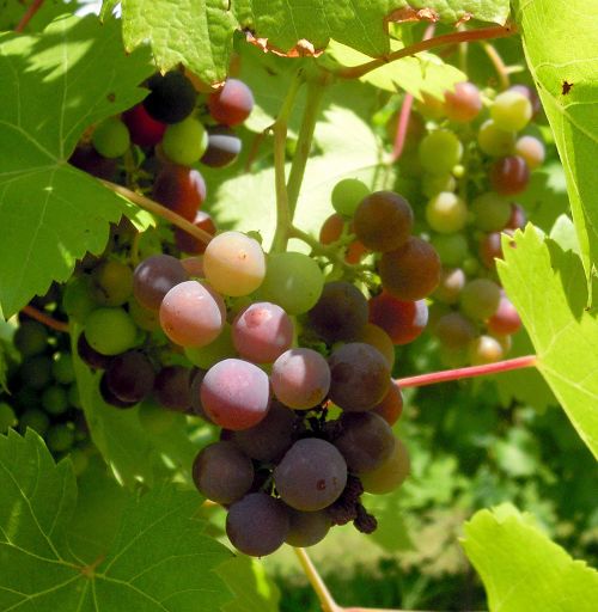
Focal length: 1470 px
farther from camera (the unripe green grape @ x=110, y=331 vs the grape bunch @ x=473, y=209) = the grape bunch
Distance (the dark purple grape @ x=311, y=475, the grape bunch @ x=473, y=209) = 195 mm
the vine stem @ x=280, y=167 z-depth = 410 mm
